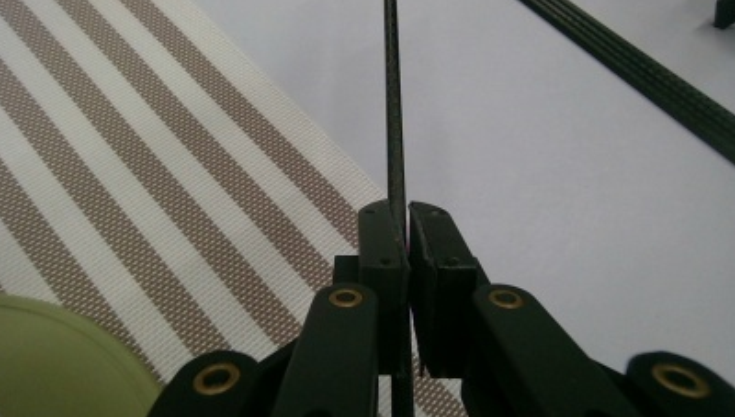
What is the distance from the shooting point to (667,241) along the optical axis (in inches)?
6.88

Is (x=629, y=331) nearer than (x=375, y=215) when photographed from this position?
No

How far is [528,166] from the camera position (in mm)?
181

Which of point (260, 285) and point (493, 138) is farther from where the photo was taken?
point (493, 138)

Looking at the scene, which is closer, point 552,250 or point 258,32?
point 552,250

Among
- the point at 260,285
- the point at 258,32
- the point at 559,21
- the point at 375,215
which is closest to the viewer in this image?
the point at 375,215

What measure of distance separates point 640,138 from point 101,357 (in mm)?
244

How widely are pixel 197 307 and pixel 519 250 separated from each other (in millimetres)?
127

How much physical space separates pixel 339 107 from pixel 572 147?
11.1 cm

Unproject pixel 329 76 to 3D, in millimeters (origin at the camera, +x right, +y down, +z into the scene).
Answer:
(-18, -62, 188)

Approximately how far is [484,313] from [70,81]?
0.645ft

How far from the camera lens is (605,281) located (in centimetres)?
16.4

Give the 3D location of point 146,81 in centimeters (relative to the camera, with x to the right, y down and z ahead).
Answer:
(-9.8, -5.6, 17.6)

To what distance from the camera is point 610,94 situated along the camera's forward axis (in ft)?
0.668

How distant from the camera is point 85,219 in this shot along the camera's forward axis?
5.91 inches

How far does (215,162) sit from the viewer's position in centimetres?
16.5

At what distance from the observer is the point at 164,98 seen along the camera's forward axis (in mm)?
174

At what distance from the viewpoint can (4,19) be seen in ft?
0.595

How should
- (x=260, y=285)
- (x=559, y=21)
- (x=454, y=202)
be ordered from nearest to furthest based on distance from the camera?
(x=260, y=285) → (x=454, y=202) → (x=559, y=21)

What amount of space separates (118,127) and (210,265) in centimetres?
7.4

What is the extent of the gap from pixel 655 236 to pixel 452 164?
3.73 inches

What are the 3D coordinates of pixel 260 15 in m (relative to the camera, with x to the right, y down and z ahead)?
(-0.053, -0.096, 0.198)

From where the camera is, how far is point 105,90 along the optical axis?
0.173m
